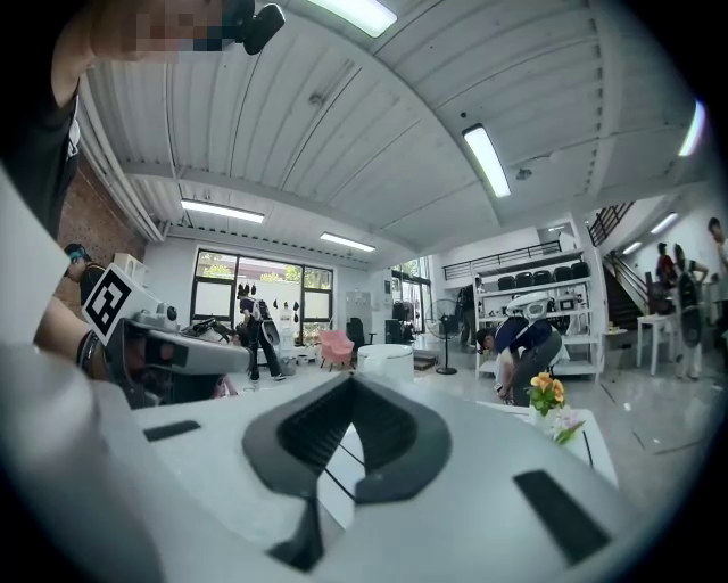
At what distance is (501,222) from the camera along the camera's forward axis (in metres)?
2.488

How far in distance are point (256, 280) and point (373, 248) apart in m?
2.876

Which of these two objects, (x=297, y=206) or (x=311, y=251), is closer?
(x=297, y=206)

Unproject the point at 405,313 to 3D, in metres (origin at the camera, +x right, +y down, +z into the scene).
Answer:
(1.603, 0.714, 5.351)

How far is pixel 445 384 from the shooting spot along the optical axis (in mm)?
2318

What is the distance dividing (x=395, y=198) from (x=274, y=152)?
5.657 ft

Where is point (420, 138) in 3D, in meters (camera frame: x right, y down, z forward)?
(0.653, -1.544, 1.328)

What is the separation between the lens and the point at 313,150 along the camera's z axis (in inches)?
59.86

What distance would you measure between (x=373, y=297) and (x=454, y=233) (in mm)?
2878

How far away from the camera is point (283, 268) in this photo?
426.2 centimetres

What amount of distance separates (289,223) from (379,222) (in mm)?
1679

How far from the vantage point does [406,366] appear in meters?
0.342

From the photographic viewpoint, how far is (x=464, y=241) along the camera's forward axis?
10.232 ft

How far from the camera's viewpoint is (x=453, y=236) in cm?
329.9

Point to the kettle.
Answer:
(383, 356)

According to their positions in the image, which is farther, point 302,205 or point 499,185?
point 302,205

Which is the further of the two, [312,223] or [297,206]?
[312,223]

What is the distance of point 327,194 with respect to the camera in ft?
7.406
